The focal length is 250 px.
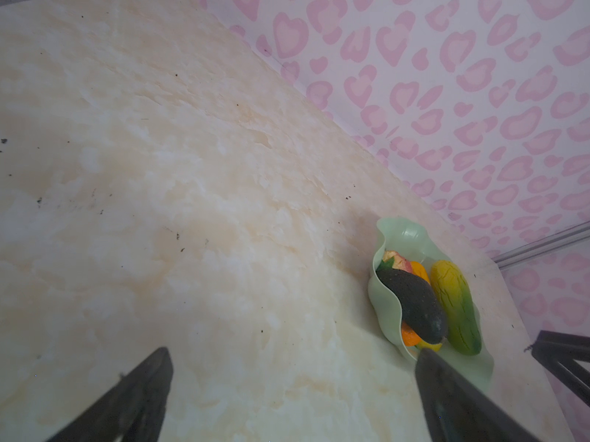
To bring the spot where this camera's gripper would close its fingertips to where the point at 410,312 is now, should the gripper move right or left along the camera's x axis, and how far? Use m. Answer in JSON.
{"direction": "right", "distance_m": 0.126}

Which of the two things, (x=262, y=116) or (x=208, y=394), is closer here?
(x=208, y=394)

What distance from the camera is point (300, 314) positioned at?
0.264 metres

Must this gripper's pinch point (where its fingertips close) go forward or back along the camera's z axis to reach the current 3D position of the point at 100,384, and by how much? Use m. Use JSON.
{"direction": "forward", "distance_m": 0.057}

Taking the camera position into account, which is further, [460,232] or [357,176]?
[460,232]

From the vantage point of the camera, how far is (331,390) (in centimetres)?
24.4

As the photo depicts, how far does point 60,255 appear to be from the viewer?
0.168 metres

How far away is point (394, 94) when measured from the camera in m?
0.543

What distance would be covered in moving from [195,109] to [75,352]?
0.869ft

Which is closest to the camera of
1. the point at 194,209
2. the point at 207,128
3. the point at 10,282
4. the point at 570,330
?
the point at 10,282

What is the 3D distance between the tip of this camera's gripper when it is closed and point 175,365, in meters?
0.128

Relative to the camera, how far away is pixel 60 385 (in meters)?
0.141

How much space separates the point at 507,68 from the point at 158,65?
2.026ft

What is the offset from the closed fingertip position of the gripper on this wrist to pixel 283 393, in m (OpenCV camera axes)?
(-0.008, 0.090, 0.121)

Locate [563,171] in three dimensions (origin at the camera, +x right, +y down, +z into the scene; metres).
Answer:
(0.647, -0.112, 0.607)

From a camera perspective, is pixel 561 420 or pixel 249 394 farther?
pixel 561 420

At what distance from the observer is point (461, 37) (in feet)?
1.521

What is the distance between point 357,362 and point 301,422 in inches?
3.69

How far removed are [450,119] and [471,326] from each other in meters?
0.434

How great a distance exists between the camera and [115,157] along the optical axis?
8.77 inches

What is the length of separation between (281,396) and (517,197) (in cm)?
79.0

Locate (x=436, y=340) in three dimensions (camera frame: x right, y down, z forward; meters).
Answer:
(0.148, 0.117, 0.261)

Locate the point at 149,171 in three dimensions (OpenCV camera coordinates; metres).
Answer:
(-0.140, -0.044, 0.237)

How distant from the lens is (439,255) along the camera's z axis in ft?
1.348

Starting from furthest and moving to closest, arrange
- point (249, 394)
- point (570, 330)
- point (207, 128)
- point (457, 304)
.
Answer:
point (570, 330), point (457, 304), point (207, 128), point (249, 394)

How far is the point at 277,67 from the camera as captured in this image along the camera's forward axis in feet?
1.739

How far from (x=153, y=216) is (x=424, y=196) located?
70.2cm
